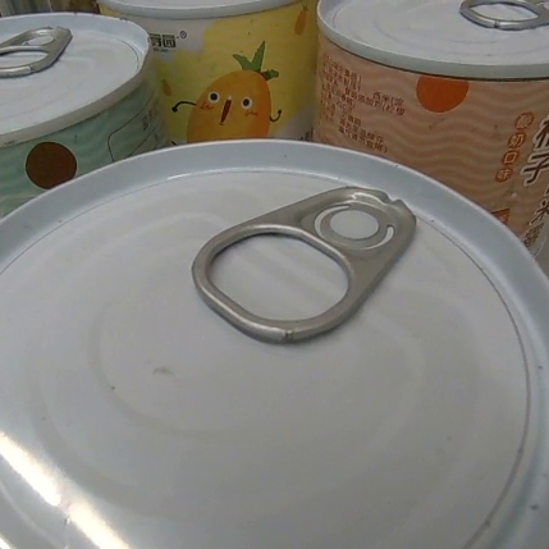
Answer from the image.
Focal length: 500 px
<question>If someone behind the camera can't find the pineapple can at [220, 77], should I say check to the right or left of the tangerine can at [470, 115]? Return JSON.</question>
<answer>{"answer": "left"}</answer>
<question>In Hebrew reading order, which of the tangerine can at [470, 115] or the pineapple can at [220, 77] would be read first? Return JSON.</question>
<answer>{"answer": "the tangerine can"}</answer>
